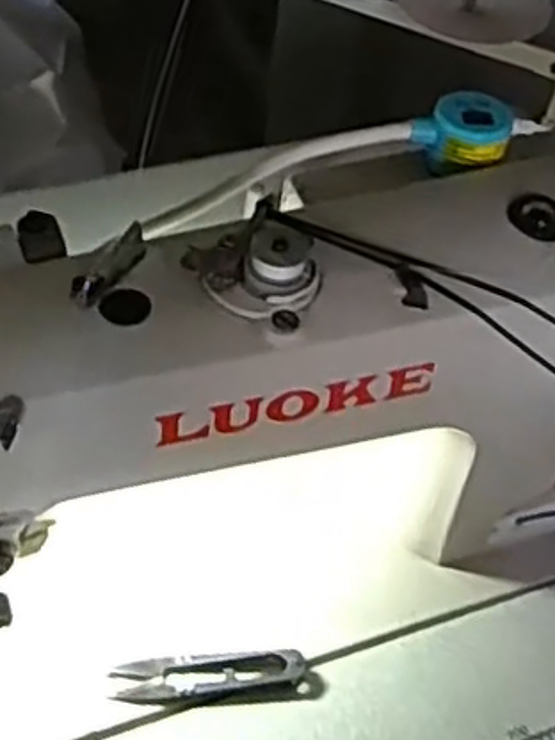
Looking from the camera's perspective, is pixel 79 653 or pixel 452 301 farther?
pixel 79 653

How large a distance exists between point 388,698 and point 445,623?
5.5 centimetres

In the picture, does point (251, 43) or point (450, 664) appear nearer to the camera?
point (450, 664)

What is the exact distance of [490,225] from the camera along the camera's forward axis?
51.0cm

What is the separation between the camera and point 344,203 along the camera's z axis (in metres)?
0.520

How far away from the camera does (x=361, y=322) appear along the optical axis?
469 millimetres

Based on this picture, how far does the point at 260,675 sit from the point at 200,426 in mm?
195

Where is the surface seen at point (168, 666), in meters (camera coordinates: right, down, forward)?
(-0.058, 0.157, 0.587)

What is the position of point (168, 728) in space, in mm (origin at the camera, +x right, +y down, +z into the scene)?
(-57, 184, 570)

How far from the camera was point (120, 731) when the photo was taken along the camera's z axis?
22.31 inches

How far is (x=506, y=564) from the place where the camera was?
75.9 centimetres

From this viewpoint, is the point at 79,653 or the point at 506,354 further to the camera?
the point at 79,653

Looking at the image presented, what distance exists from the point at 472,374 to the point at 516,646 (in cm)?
18.9

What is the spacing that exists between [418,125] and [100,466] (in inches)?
9.61

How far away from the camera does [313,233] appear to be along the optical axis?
0.478m

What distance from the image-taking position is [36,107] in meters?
1.378

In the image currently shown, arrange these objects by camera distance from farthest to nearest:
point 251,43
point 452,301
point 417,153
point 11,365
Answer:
1. point 251,43
2. point 417,153
3. point 452,301
4. point 11,365

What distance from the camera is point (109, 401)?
43.2 cm

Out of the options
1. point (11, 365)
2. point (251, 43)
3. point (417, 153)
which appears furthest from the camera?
point (251, 43)

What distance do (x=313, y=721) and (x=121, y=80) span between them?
4.958ft

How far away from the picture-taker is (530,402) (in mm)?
571

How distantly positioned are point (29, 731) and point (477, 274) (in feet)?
1.049

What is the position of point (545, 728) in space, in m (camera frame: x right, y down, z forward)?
(0.144, 0.191, 0.598)
